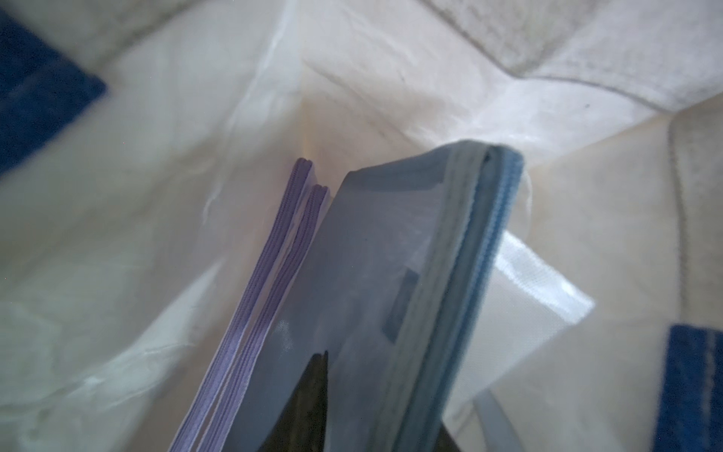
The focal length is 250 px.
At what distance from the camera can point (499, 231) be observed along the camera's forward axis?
4.5 centimetres

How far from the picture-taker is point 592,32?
66 millimetres

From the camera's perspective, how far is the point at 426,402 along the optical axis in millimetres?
61

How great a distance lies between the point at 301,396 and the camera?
0.072 m

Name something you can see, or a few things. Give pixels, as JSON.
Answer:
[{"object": "canvas bag", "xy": [390, 78]}, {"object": "blue-grey pouch", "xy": [371, 274]}]

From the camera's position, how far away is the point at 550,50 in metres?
0.069

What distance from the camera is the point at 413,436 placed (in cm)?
6.0

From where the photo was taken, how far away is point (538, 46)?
69mm

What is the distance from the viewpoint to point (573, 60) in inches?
2.79
